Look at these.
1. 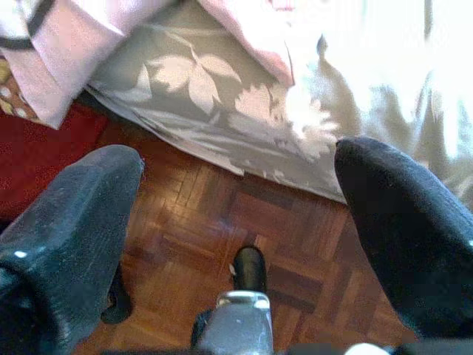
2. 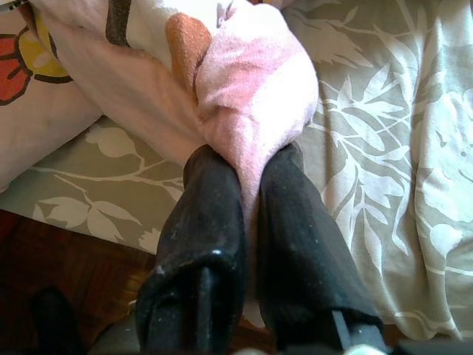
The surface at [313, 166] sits 25 cm from the camera.
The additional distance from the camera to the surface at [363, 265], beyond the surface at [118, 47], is 15 cm.
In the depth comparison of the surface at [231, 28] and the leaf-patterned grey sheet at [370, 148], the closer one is the surface at [231, 28].
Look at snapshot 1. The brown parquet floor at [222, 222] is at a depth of 70 cm.
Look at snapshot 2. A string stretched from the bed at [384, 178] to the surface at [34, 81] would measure 29 cm.
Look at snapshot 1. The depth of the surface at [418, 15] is 25 cm.
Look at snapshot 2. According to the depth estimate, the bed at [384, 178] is 26 cm from the camera.
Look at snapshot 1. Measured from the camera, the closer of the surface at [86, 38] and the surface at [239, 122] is the surface at [86, 38].
